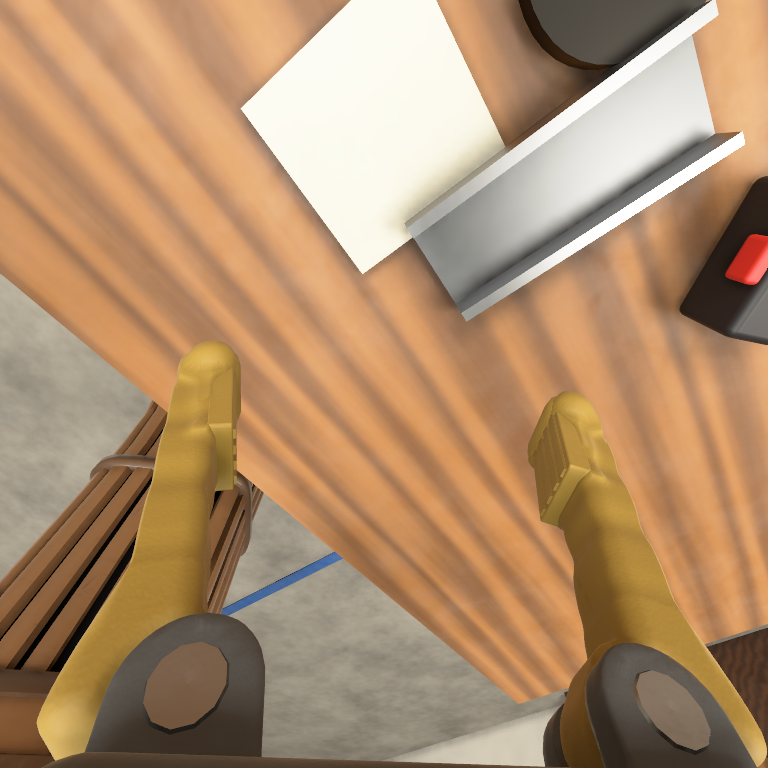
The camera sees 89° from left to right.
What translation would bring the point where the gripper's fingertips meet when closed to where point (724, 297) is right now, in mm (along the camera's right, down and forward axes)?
(209, -60, 109)

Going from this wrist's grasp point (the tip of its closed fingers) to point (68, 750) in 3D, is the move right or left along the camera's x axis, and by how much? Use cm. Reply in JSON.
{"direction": "left", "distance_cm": 4.1}

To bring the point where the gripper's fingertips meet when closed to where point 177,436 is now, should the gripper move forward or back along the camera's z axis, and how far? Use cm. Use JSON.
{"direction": "back", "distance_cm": 4.8}

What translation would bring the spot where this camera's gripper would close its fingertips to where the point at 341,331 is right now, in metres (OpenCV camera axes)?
(-0.034, -0.044, 0.149)

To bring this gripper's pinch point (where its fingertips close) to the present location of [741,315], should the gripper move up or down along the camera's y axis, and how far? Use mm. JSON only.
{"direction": "up", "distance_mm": 47}

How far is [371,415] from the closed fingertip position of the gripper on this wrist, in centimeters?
18.8

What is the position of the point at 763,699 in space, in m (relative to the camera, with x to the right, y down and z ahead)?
(1.730, 1.438, 1.788)

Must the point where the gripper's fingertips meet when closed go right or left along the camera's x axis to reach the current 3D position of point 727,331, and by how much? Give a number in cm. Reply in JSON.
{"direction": "right", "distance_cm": 20.8}

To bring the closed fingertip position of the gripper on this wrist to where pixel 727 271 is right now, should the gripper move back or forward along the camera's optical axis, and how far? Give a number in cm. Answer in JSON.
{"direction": "forward", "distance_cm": 10.3}

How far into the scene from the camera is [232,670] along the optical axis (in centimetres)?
4.9

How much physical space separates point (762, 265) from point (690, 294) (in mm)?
49

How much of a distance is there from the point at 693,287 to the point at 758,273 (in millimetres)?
45

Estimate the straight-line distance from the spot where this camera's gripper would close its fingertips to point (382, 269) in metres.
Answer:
0.15

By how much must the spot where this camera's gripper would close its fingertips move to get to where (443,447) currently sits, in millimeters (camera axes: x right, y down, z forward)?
(48, 49, 205)

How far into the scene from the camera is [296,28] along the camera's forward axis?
20.2 centimetres

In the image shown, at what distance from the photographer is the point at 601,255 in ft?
0.86

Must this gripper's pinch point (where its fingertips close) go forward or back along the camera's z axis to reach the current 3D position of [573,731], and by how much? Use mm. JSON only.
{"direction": "back", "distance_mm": 76}

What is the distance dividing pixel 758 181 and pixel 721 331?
0.299 ft

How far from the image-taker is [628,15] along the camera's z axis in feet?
0.63

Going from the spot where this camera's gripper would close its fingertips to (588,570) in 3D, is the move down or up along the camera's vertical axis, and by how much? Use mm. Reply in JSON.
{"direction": "down", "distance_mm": 35}
